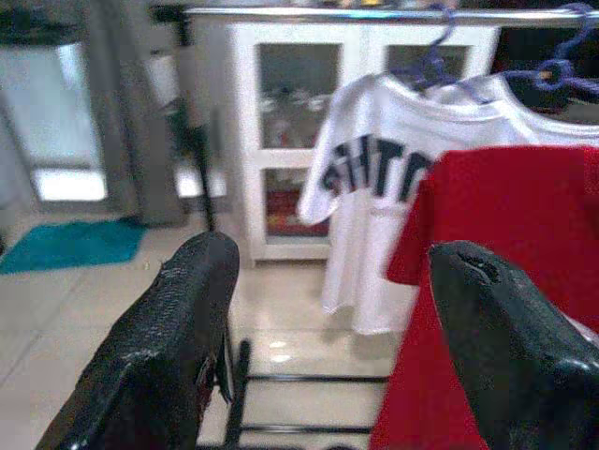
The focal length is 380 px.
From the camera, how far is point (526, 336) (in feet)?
0.210

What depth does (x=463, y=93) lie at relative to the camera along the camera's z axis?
0.587 metres

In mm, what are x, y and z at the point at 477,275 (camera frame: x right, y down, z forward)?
(37, 10, 79)

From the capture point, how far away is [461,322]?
0.277 feet

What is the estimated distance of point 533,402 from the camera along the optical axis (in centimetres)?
6.2

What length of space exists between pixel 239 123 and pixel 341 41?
0.354 metres

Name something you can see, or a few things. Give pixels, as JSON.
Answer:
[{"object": "purple hanger", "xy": [430, 66]}]

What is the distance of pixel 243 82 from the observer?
103.2cm

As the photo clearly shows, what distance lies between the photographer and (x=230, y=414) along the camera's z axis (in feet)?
2.927

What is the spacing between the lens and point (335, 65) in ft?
3.347

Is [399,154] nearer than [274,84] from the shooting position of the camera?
Yes

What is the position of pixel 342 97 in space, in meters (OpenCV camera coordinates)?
(0.068, -0.218, 0.650)

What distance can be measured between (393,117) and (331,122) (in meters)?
0.123

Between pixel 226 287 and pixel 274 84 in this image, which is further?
pixel 274 84

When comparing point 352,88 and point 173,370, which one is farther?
point 352,88

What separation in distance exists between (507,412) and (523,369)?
0.011 m

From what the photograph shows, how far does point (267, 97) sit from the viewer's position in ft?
3.605

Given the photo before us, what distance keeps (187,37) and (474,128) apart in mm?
410
